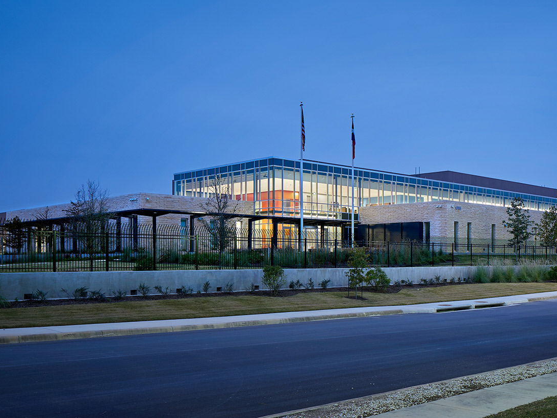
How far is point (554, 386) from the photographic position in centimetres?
765

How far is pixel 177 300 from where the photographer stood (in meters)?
20.0

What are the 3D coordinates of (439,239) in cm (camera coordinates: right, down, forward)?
(1384, 263, 4541)

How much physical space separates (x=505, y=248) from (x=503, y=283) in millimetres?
20639

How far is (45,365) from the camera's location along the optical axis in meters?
9.84

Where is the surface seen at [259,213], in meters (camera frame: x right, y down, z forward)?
(-1.78, 0.44, 51.77)

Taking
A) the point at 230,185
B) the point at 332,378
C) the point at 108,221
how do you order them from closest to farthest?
the point at 332,378
the point at 108,221
the point at 230,185

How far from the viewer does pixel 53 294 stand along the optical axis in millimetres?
18965

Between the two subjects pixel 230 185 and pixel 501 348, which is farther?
pixel 230 185

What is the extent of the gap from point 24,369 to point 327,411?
18.7 ft

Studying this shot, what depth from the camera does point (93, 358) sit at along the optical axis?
10.6 metres

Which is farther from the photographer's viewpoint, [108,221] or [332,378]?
[108,221]

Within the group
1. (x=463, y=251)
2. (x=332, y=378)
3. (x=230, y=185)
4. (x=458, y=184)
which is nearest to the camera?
(x=332, y=378)

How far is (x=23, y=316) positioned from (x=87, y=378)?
8641 millimetres

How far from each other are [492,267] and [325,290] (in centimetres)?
1417

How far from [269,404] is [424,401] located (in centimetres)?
207

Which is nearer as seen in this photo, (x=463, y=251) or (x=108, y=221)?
(x=108, y=221)

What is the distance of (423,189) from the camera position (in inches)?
2449

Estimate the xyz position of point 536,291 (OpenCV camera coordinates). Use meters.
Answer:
(14.45, 4.60, 29.28)

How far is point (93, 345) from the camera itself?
12.3m

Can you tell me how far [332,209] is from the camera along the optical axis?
53.5 m

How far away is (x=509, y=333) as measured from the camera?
14134 millimetres

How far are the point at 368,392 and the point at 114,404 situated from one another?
3.52 metres
